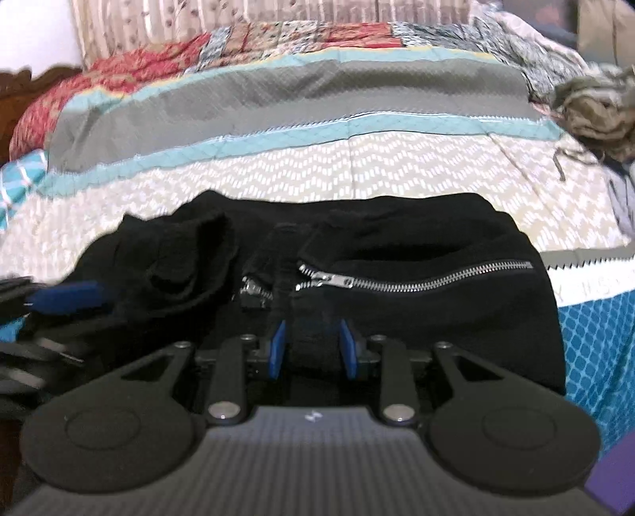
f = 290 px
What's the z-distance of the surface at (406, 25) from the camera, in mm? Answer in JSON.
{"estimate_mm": 833}
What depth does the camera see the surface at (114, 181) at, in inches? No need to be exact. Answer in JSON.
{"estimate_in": 18}
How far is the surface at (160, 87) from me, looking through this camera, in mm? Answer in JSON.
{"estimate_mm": 622}
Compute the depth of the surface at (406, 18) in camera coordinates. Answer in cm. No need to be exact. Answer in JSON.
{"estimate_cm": 96}
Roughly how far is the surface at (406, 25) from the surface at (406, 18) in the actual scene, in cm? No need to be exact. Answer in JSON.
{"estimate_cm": 23}
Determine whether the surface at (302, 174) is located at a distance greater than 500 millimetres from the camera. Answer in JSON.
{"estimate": false}
